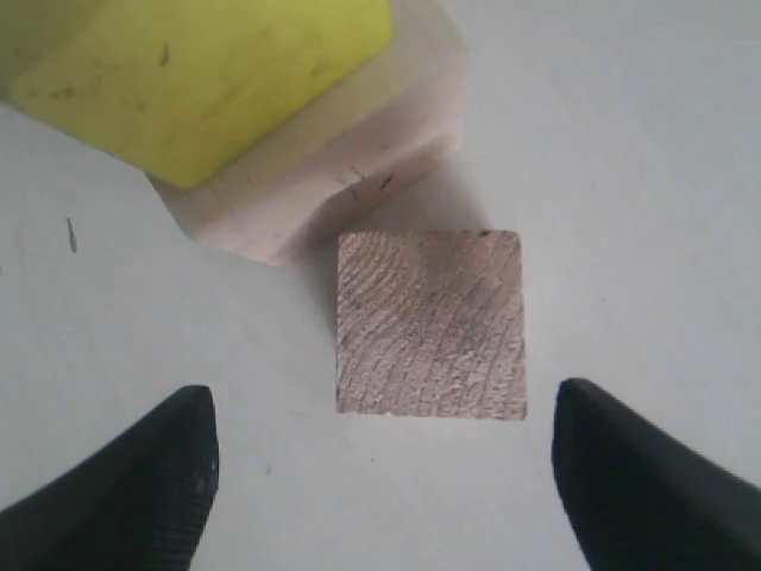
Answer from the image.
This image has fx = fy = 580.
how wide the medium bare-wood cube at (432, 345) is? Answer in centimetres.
4.8 centimetres
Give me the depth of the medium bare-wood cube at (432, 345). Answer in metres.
0.153 metres
